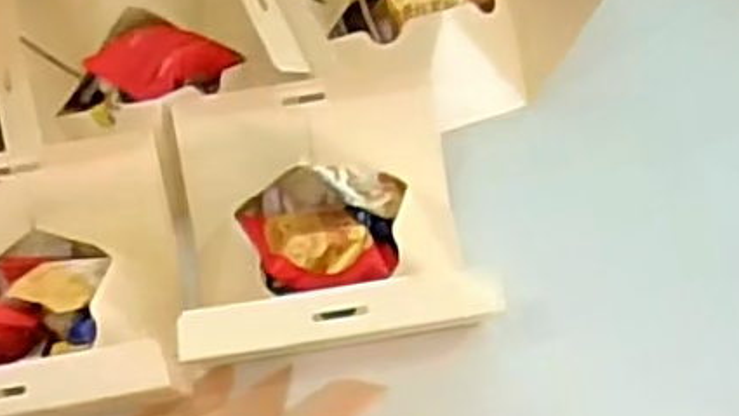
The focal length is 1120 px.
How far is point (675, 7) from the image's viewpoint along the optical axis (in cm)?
63.4

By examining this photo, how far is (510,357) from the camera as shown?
1.594 ft

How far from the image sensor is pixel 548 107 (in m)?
0.595

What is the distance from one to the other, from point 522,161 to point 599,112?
54 mm

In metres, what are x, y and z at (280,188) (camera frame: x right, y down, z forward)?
(-0.042, -0.009, 0.527)

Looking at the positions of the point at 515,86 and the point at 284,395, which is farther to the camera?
the point at 515,86

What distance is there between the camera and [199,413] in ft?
1.576

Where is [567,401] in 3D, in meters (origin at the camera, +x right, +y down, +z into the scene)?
(0.083, 0.081, 0.474)

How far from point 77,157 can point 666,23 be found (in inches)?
13.03

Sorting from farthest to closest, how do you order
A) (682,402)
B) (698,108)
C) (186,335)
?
(698,108)
(682,402)
(186,335)

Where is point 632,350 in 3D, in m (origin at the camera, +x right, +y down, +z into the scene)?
(0.115, 0.062, 0.493)

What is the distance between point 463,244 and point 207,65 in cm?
16.6

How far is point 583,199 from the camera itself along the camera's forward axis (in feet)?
1.810

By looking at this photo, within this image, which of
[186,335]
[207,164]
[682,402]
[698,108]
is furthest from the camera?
[698,108]

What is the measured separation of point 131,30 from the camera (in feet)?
1.932

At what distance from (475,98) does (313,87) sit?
0.090 metres

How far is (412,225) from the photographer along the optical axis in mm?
485

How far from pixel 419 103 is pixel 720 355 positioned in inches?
7.13

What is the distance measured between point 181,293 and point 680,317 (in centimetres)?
23.2

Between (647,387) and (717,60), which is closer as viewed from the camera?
(647,387)

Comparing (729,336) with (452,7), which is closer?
(729,336)

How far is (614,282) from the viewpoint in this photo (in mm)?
520

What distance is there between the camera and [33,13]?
64.3cm
